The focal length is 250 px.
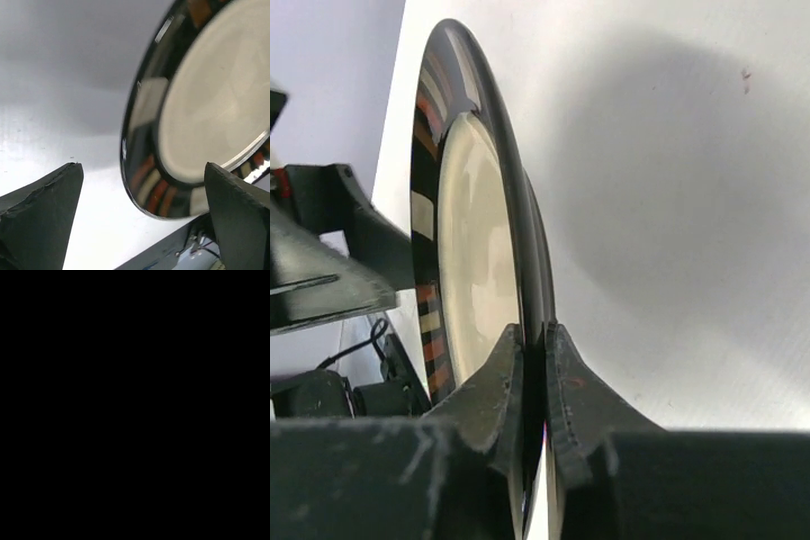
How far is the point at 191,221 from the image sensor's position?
491mm

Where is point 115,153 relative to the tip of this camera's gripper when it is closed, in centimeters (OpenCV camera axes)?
(-2.3, 1.2, 12.7)

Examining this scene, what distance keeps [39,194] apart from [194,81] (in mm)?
110

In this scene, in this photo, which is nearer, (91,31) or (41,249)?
(41,249)

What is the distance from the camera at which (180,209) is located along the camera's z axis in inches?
8.26

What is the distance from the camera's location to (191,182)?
8.26 inches

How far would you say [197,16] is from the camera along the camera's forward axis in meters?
0.123

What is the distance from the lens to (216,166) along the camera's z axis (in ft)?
0.438

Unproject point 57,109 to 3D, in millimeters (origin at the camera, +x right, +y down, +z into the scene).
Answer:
(-66, -24, 212)

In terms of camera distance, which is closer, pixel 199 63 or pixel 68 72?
pixel 199 63

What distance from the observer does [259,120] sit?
0.238 meters

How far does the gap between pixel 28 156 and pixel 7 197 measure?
119 mm

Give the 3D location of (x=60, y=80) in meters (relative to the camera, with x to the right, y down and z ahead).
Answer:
(-0.062, -0.047, 0.207)

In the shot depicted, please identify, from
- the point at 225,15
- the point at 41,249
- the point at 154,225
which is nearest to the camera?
the point at 41,249

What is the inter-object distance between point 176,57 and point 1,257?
113mm

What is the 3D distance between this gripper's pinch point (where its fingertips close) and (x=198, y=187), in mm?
95

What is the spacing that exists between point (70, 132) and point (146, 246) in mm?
248

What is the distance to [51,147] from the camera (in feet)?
0.715

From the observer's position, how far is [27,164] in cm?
20.7

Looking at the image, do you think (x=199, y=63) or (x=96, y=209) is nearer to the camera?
(x=199, y=63)

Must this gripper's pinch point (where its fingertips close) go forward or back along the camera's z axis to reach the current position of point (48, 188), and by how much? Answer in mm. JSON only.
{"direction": "back", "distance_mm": 46}

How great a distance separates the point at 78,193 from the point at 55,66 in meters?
0.107

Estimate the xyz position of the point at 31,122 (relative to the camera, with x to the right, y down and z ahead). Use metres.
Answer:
(-0.082, -0.011, 0.200)

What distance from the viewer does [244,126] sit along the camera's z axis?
0.231 meters

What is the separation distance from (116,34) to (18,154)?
0.448 ft

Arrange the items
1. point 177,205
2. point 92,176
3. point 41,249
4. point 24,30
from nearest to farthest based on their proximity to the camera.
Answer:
point 41,249 < point 24,30 < point 177,205 < point 92,176

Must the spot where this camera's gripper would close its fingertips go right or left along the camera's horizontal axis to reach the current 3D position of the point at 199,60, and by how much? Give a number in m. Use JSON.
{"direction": "right", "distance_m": 0.038}
